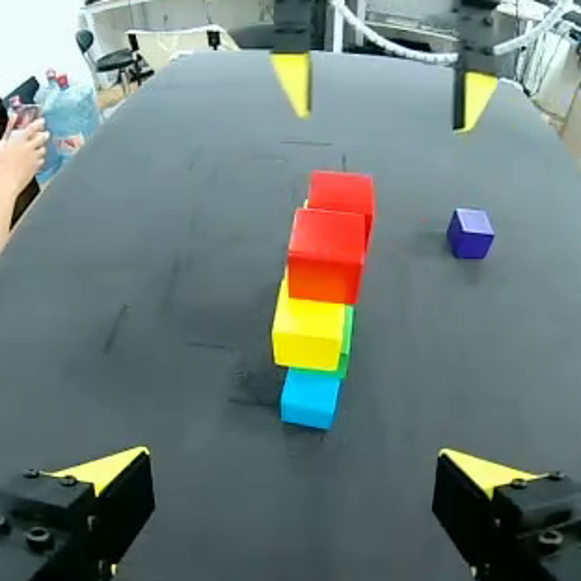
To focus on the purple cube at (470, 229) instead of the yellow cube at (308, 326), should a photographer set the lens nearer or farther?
farther
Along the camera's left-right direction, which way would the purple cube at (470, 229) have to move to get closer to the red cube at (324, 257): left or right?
left
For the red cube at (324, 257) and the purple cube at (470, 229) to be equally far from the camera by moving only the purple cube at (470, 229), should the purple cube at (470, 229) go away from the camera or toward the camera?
toward the camera
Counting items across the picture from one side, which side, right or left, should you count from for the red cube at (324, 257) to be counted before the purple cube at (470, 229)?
left
